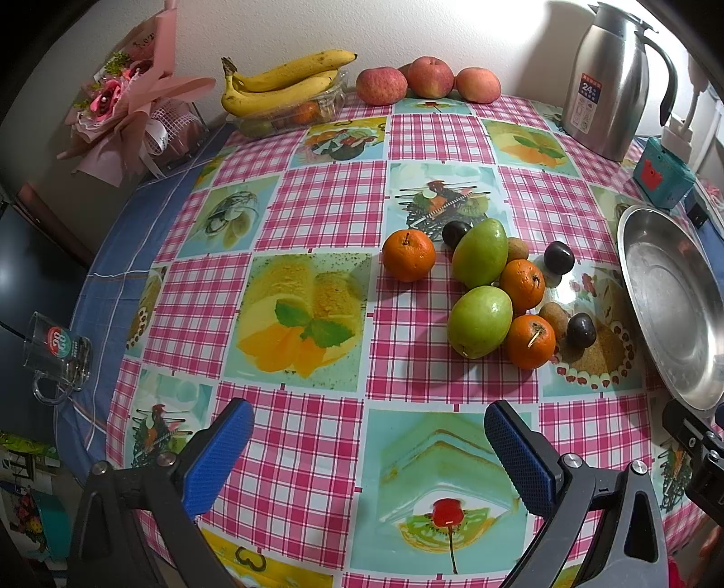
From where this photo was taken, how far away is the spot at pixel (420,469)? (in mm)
It's roughly 159 millimeters from the lens.
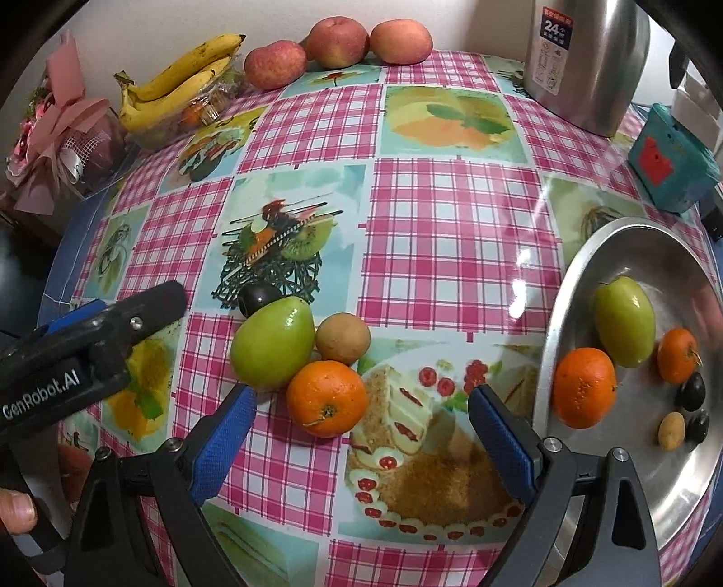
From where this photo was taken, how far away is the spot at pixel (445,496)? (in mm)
It's roughly 116 millimeters from the lens.
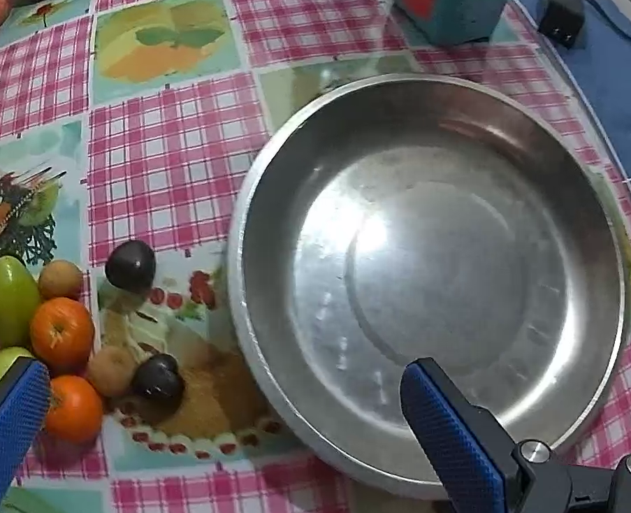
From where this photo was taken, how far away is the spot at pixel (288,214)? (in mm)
It's roughly 239 millimeters from the lens.
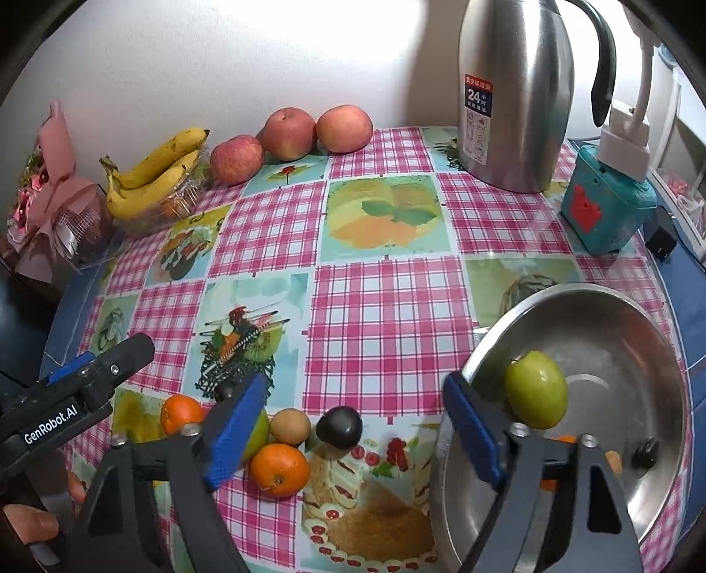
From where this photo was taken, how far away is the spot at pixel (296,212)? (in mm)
It's roughly 273 millimeters from the lens.
